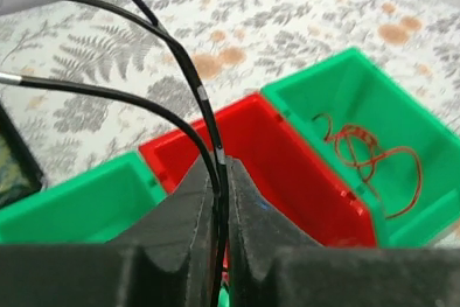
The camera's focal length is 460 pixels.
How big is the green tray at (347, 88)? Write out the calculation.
Actual size: about 18.1 cm
Opposite edges: (321, 63), (447, 227)
Apparent size = sqrt((447 - 321)^2 + (227 - 63)^2) = 207 px
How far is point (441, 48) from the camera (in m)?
0.59
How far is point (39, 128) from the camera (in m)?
0.46
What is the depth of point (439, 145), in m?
0.40
